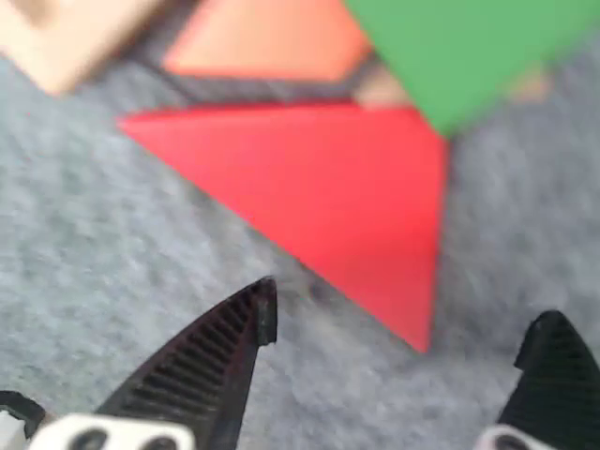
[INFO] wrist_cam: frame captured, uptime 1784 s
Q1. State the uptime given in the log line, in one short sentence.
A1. The uptime is 1784 s.

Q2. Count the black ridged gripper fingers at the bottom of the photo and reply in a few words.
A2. Two ridged fingers

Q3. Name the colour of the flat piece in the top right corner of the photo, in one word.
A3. Green

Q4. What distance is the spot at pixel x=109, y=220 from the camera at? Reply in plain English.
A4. That's 12.0 centimeters.

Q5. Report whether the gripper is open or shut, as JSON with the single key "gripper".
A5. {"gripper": "open"}

